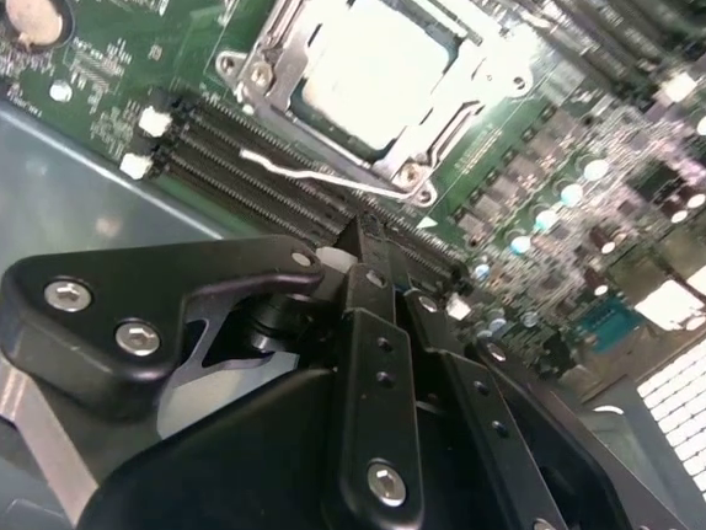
The silvery cpu cover at pixel <278, 33> is more remote from the camera than the point at <242, 272> by 7.7 centimetres.
Of the point at <190, 460> and the point at <444, 277>, the shallower in depth is the point at <190, 460>.
The z-distance from the camera to the point at <590, 308> is 23.5 centimetres.
The camera depth at the point at <527, 36> is 17.4 centimetres.
The point at <293, 160> is at a depth of 20.1 centimetres.
